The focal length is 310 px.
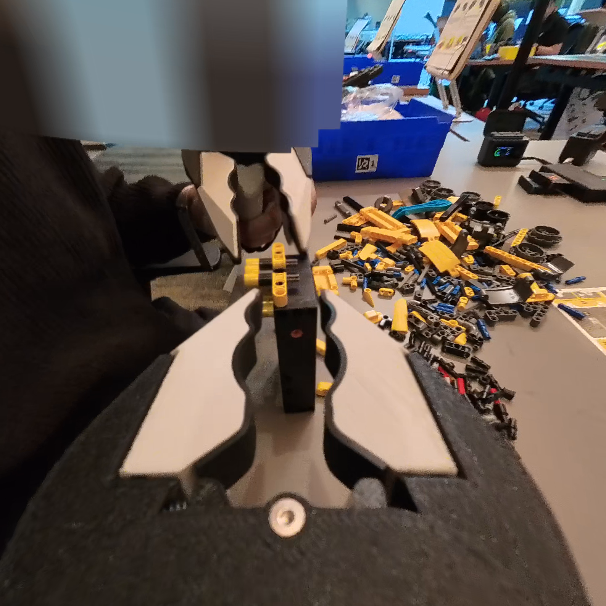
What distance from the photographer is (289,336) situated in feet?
0.59

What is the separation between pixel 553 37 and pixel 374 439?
511.9 centimetres

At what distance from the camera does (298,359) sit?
0.19 m

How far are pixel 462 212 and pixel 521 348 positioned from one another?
11.10 inches

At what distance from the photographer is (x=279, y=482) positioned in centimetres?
19.2

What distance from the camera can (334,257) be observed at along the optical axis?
39.8cm

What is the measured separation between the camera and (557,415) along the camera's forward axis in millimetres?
228

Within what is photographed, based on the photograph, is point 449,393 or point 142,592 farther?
point 449,393

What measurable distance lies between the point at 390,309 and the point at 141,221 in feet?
0.98

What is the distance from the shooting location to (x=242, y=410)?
0.07 m

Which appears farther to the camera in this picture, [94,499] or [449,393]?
[449,393]

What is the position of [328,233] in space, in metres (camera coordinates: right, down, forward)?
(0.037, -0.100, 0.456)

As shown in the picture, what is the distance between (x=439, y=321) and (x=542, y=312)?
0.353 ft

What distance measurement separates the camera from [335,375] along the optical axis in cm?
10.7

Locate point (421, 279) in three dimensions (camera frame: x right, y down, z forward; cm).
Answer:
(13.6, -2.6, 35.7)

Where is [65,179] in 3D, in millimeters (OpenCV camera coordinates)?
(-186, -96, 243)

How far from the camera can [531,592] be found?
4.5 centimetres

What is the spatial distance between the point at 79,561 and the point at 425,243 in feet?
1.37

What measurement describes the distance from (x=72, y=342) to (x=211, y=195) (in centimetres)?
14.8

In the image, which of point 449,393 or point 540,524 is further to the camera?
point 449,393

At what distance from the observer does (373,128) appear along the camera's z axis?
55.8 centimetres
